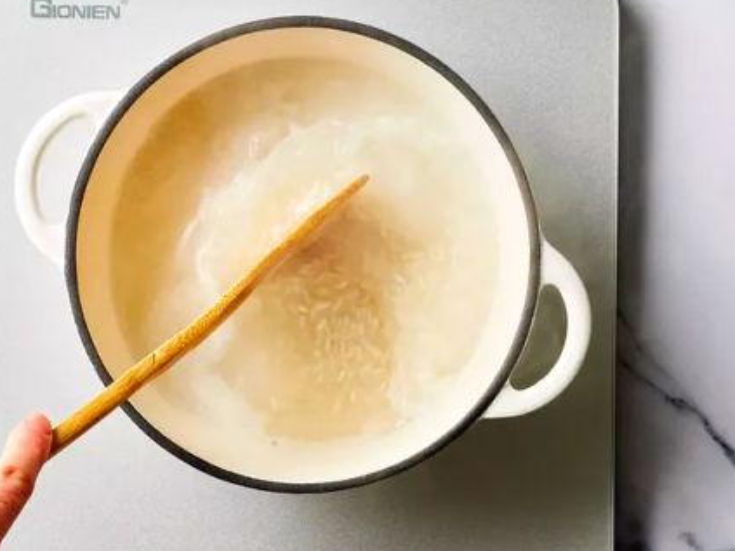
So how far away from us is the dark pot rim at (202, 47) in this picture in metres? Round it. 0.84 m.
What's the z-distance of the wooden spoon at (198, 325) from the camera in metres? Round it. 0.82 m.
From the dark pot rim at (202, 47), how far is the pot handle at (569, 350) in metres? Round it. 0.20 m.
